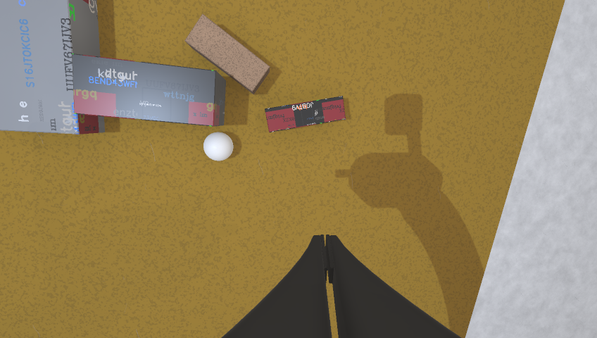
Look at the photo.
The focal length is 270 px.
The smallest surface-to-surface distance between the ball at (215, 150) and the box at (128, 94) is 0.8 centimeters.
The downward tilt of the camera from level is 78 deg.
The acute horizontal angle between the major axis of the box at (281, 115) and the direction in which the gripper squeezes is 10 deg.
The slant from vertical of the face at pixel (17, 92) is 90 deg.
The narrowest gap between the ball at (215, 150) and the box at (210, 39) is 5.7 centimeters.
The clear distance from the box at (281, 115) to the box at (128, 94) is 4.8 centimeters.
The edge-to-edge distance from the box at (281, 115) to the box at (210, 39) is 2.2 centimeters.
